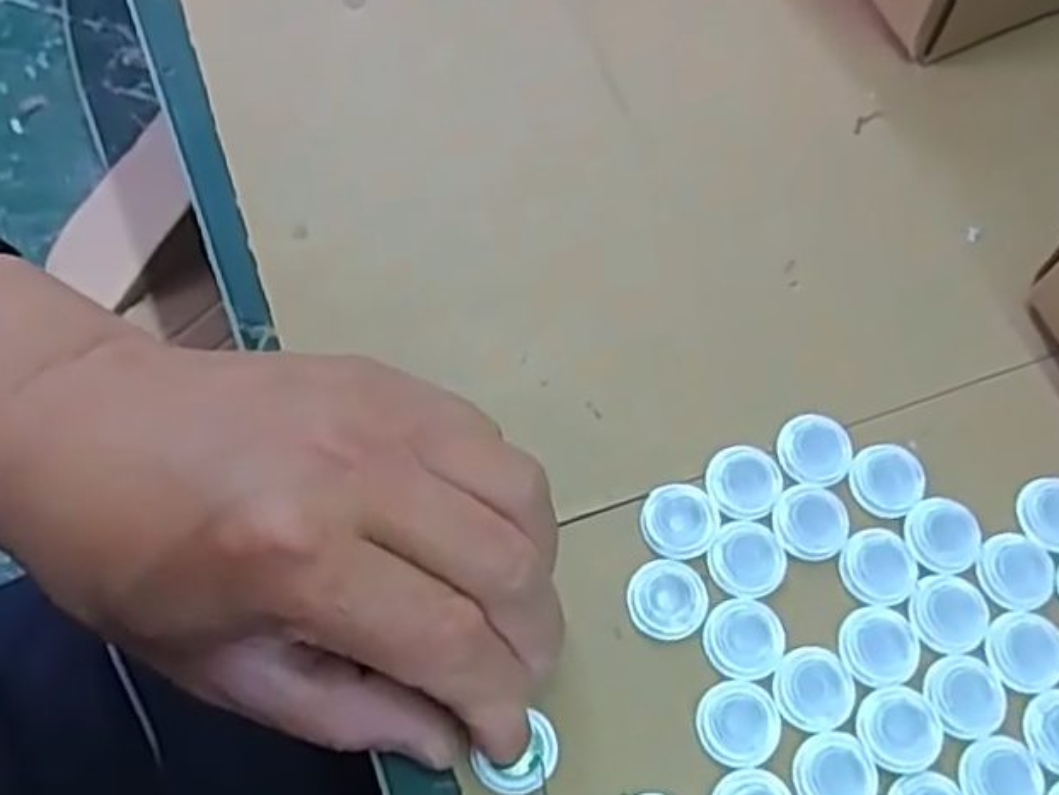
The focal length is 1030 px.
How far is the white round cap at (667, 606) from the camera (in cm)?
29.5
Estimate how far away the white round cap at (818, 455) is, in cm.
31.3
